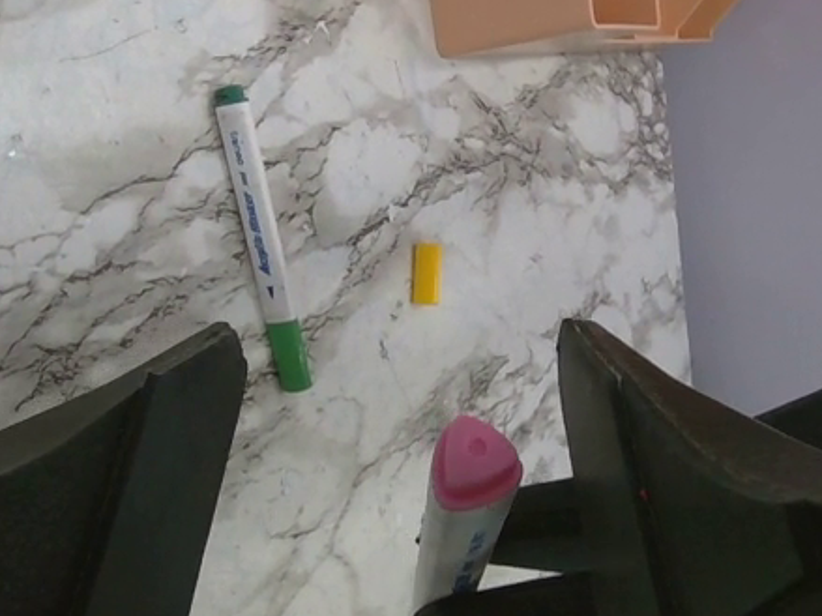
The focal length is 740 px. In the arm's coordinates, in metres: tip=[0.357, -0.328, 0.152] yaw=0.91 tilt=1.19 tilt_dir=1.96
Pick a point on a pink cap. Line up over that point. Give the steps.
Pink cap: at (474, 465)
Spot straight below the gripper: (74, 322)
Offset right in the picture ≈ -0.030 m (as if seen from straight overhead; perspective puts the point's pixel right of the landing spot)
Offset up in the picture ≈ -0.015 m
Picture right, in the arm's axes = (cos(yaw), sin(yaw)) = (cos(0.91), sin(0.91)) = (0.614, 0.790)
Picture up, in the arm's axes = (-sin(yaw), cos(yaw)) = (-0.790, 0.614)
Move = offset right × picture right + offset up × picture up = -0.030 × (0.614, 0.790) + (-0.015) × (-0.790, 0.614) = (-0.007, -0.033) m
New position = tip + move = (0.357, -0.328) + (-0.007, -0.033) = (0.350, -0.361) m
Distance to move = √((-0.007)² + (-0.033)²) = 0.034 m
Lined up to begin with (within 0.02 m)? 0.034 ≥ 0.02, so no
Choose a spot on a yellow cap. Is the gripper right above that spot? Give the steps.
Yellow cap: at (429, 253)
Spot straight below the gripper: (74, 322)
Offset right in the picture ≈ 0.172 m
Offset up in the picture ≈ 0.028 m
Picture right, in the arm's axes = (cos(yaw), sin(yaw)) = (cos(0.91), sin(0.91)) = (0.614, 0.790)
Picture up, in the arm's axes = (-sin(yaw), cos(yaw)) = (-0.790, 0.614)
Move = offset right × picture right + offset up × picture up = 0.172 × (0.614, 0.790) + 0.028 × (-0.790, 0.614) = (0.083, 0.153) m
New position = tip + move = (0.357, -0.328) + (0.083, 0.153) = (0.440, -0.175) m
Distance to move = √(0.083² + 0.153²) = 0.174 m
Lined up (within 0.02 m)? 0.174 ≥ 0.02, so no
